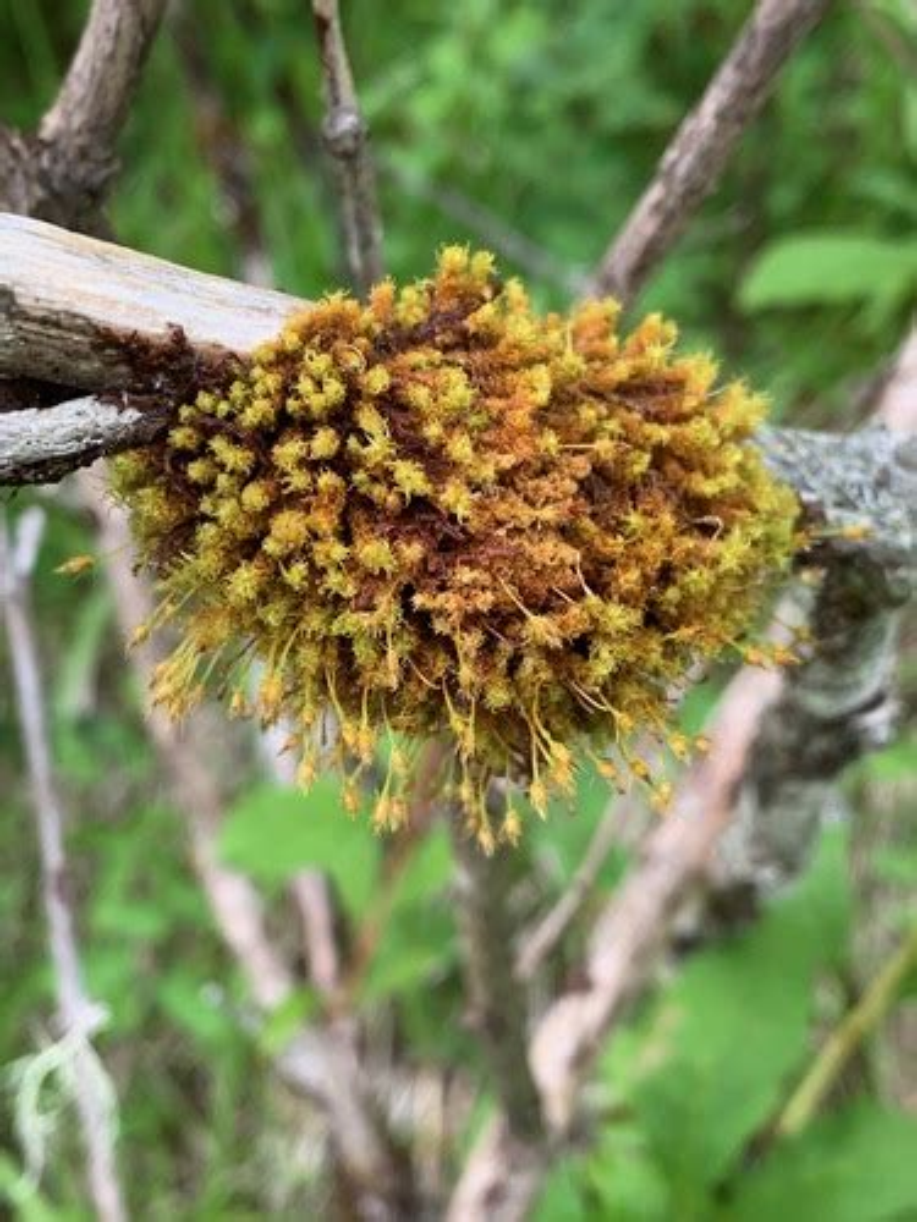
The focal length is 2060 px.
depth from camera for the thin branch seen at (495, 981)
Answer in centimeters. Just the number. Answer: 26.5
